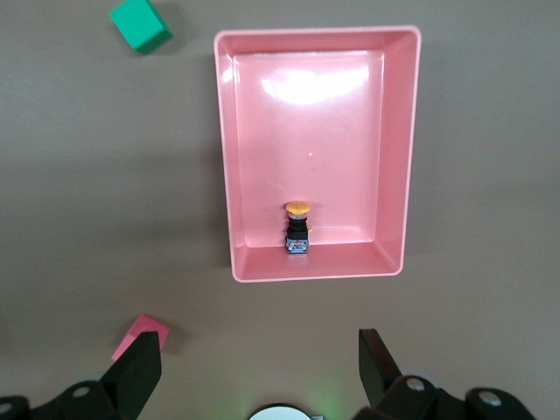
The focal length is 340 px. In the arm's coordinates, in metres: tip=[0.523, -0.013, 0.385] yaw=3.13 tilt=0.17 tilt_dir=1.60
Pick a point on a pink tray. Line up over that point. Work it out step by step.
Pink tray: at (318, 102)
Where the gripper would land: (270, 178)
Gap right in the image ~ 0.073 m
Gap up in the image ~ 0.114 m
Image right, in the arm's axes = (cos(yaw), sin(yaw)) = (cos(3.13), sin(3.13)) = (-1.000, 0.012)
Image up, in the arm's axes = (-sin(yaw), cos(yaw)) = (-0.012, -1.000)
Move = gap right * image right + gap up * image up = 0.073 * (-1.000, 0.012) + 0.114 * (-0.012, -1.000) = (-0.074, -0.113) m
Target = tip + move = (0.523, -0.013) + (-0.074, -0.113) = (0.449, -0.126) m
Length of the move = sqrt((-0.074)**2 + (-0.113)**2) = 0.135 m
Lined up before moving (within 0.02 m)? 0.135 >= 0.02, so no
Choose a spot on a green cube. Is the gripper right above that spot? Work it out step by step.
Green cube: at (136, 17)
Where the gripper would land: (270, 178)
Gap right in the image ~ -0.162 m
Gap up in the image ~ 0.217 m
Image right, in the arm's axes = (cos(yaw), sin(yaw)) = (cos(3.13), sin(3.13)) = (-1.000, 0.012)
Image up, in the arm's axes = (-sin(yaw), cos(yaw)) = (-0.012, -1.000)
Move = gap right * image right + gap up * image up = -0.162 * (-1.000, 0.012) + 0.217 * (-0.012, -1.000) = (0.159, -0.219) m
Target = tip + move = (0.523, -0.013) + (0.159, -0.219) = (0.682, -0.232) m
Length of the move = sqrt(0.159**2 + (-0.219)**2) = 0.271 m
Lined up (within 0.02 m)? 0.271 >= 0.02, so no
